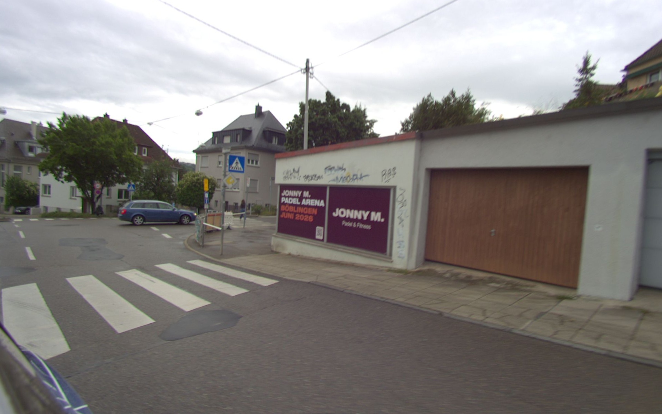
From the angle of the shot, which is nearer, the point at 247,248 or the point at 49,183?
the point at 247,248

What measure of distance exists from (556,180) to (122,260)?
10480 millimetres

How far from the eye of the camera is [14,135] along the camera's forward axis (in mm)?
50961

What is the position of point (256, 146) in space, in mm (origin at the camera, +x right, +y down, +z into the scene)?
(-8242, -6869, 40972)

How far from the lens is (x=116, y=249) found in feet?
37.5

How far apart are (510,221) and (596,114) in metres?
2.38

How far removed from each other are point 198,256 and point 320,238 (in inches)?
153

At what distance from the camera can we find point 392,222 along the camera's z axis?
29.5ft

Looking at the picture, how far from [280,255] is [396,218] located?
402cm

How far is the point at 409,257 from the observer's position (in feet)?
27.9

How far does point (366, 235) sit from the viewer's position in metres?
9.65

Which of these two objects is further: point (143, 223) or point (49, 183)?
point (49, 183)

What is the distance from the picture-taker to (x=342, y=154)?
10.2 metres

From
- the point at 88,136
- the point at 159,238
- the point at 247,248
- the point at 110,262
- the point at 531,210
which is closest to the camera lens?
the point at 531,210

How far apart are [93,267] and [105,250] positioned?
3324 mm

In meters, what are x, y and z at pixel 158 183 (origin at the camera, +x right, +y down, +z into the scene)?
(-20.25, -2.63, 41.66)

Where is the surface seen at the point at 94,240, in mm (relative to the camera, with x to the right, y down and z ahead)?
(-9185, 1326, 13662)

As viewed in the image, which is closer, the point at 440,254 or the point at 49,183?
the point at 440,254

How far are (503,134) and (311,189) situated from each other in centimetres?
602

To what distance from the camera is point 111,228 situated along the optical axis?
57.8 ft

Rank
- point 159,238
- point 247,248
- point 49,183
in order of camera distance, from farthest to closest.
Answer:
point 49,183 → point 159,238 → point 247,248

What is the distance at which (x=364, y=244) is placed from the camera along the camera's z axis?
972cm

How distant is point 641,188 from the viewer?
5.52 metres
